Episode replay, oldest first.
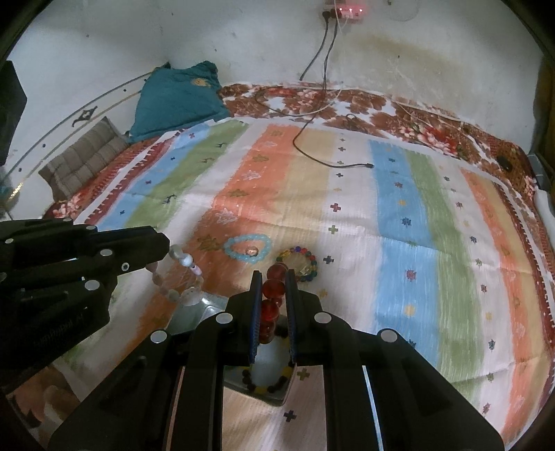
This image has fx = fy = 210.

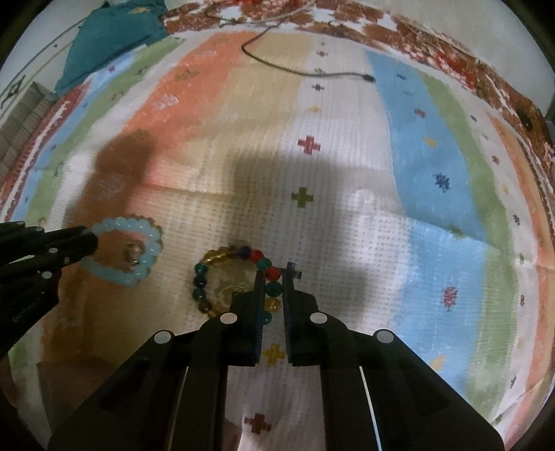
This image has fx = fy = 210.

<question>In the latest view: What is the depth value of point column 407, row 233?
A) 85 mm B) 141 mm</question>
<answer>B) 141 mm</answer>
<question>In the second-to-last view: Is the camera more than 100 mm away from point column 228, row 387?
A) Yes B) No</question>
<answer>A) Yes</answer>
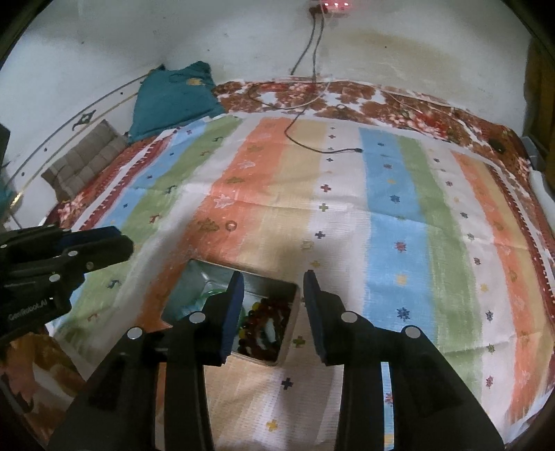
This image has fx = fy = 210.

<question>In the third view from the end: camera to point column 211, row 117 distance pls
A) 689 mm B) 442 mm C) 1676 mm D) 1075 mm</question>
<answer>A) 689 mm</answer>
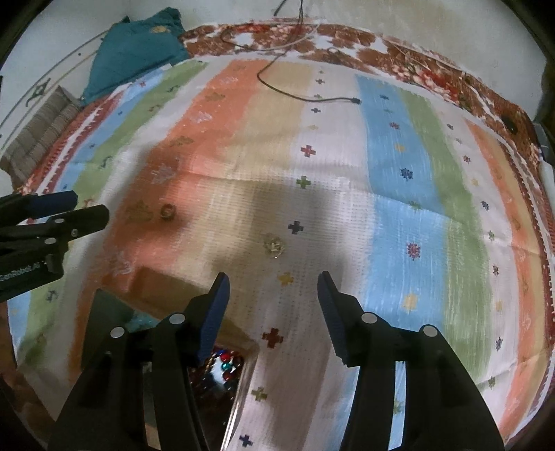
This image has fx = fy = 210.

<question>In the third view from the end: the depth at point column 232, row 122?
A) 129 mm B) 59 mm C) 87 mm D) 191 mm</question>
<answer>D) 191 mm</answer>
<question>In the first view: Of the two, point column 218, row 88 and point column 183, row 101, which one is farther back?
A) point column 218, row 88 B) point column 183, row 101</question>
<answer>A) point column 218, row 88</answer>
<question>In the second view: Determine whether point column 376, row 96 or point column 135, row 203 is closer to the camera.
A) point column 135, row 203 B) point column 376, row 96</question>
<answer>A) point column 135, row 203</answer>
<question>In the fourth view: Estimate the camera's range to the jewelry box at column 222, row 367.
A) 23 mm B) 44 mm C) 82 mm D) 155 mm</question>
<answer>D) 155 mm</answer>
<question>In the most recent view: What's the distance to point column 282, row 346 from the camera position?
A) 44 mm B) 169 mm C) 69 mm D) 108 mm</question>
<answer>B) 169 mm</answer>
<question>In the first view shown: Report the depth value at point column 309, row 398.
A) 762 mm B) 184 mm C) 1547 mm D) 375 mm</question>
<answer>B) 184 mm</answer>
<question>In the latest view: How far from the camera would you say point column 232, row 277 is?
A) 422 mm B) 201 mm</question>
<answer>B) 201 mm</answer>
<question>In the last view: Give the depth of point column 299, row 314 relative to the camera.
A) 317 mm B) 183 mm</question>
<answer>B) 183 mm</answer>
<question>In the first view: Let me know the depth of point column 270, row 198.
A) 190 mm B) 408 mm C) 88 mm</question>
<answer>B) 408 mm</answer>
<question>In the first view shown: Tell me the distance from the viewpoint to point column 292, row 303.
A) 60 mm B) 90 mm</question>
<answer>B) 90 mm</answer>
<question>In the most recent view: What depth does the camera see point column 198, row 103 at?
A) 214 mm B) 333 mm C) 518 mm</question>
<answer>B) 333 mm</answer>
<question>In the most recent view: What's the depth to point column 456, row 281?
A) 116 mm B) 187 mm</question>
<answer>B) 187 mm</answer>
